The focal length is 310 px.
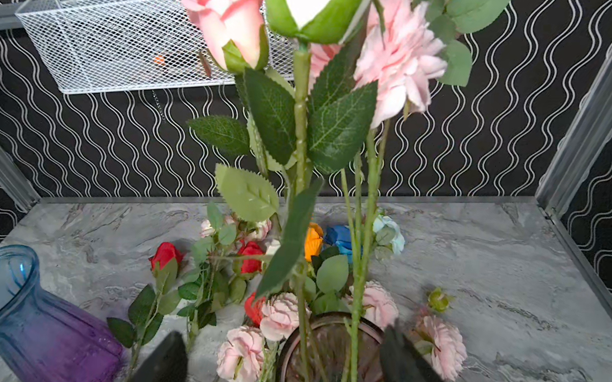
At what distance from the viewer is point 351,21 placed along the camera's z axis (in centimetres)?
11.3

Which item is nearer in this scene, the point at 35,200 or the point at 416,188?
the point at 416,188

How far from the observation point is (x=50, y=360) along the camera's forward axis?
349mm

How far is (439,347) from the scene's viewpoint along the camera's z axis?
1.318 ft

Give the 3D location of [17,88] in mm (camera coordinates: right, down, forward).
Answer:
(-585, -194, 563)

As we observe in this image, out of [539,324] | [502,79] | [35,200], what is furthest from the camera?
[35,200]

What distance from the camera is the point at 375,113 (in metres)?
0.15

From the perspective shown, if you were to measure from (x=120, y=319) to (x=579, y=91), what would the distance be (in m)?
0.80

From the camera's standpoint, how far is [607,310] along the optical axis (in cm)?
48.4

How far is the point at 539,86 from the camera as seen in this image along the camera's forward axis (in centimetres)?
52.3

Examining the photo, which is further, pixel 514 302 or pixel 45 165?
pixel 45 165

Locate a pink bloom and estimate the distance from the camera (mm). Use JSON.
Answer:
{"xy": [442, 346], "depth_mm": 401}

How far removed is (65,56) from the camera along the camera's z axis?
1.237 feet

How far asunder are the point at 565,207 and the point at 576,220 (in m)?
0.03

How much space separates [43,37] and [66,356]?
14.94 inches

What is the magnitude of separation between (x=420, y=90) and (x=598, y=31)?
1.676ft

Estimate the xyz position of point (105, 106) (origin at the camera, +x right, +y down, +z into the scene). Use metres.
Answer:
(-0.411, -0.162, 0.588)

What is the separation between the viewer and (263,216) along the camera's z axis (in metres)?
0.21
